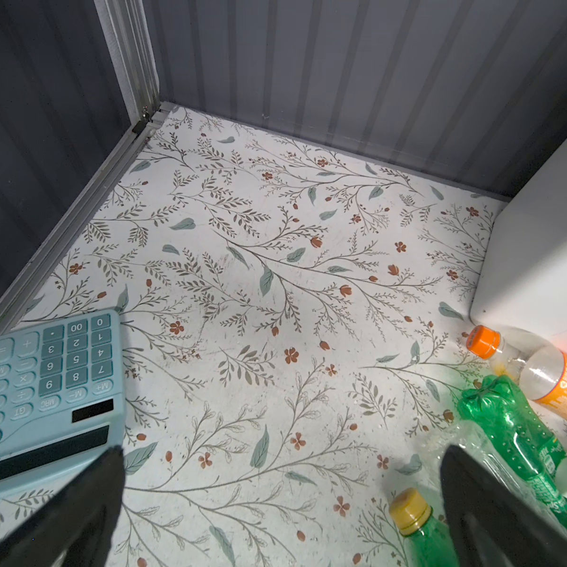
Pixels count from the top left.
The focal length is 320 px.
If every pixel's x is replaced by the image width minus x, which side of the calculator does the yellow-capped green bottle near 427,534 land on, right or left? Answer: left
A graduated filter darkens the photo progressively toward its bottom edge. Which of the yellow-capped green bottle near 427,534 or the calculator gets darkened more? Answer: the yellow-capped green bottle
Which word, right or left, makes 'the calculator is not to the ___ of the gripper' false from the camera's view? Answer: left
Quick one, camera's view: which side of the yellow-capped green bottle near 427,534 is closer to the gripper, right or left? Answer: left
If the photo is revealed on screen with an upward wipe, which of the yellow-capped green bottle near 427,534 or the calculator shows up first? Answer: the yellow-capped green bottle
